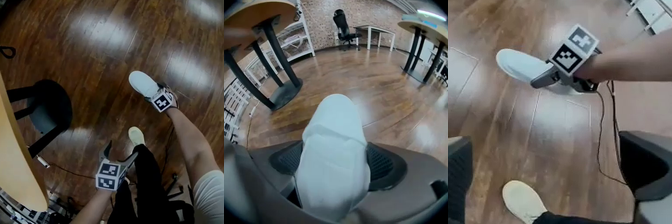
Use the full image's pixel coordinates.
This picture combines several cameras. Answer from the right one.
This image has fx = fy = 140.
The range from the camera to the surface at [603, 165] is 80cm.
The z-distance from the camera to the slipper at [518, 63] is 41cm.
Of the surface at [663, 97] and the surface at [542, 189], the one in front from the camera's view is the surface at [542, 189].
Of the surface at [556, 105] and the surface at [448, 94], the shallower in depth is the surface at [448, 94].
